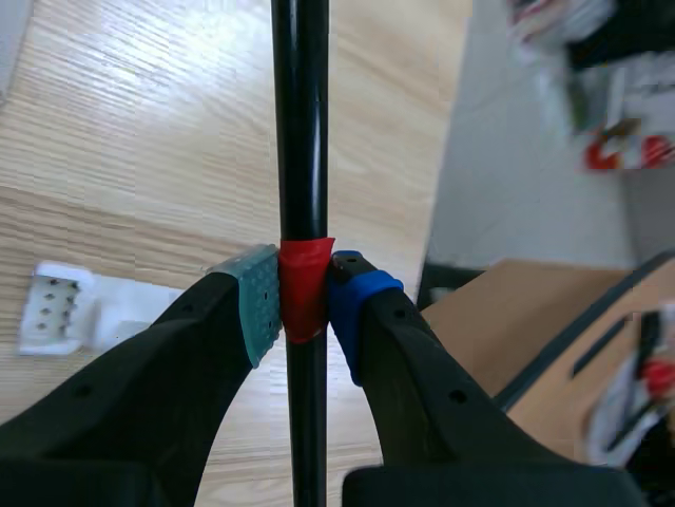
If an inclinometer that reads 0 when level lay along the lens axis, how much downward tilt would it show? 57 degrees
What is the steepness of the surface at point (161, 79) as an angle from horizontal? 0 degrees
